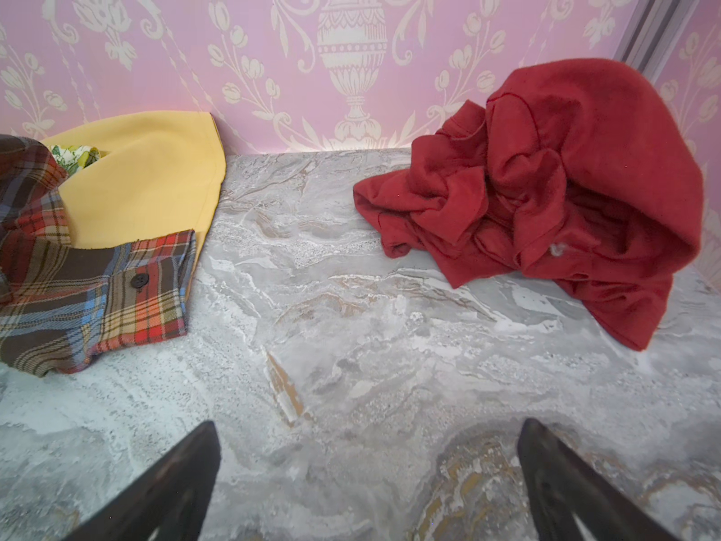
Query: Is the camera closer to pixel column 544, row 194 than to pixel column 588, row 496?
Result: no
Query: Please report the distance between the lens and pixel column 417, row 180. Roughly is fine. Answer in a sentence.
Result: Relative to the camera, pixel column 417, row 180 sits at a depth of 0.25 metres.
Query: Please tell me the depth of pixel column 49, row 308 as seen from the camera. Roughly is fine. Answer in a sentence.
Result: Pixel column 49, row 308 has a depth from the camera of 0.23 metres.
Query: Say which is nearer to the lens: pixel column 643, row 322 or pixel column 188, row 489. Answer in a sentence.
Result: Checking pixel column 643, row 322 against pixel column 188, row 489, the one with less depth is pixel column 188, row 489.
